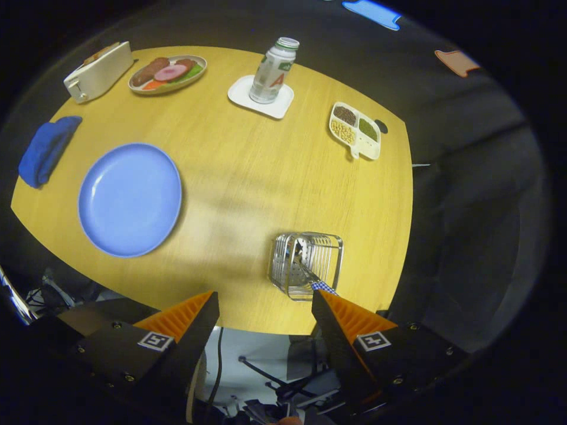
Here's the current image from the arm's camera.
Query: Which is closer: the spot at pixel column 171, row 270, the spot at pixel column 427, row 199?
Result: spot at pixel column 171, row 270
Query: Please estimate how far the spot at pixel column 171, row 270 lies from the spot at pixel column 172, row 326. [centimeters] Leave out the unit.
Result: 21.6
Query: Which one's nearer, the spot at pixel column 214, row 356 or the spot at pixel column 189, row 275?
Result: spot at pixel column 189, row 275
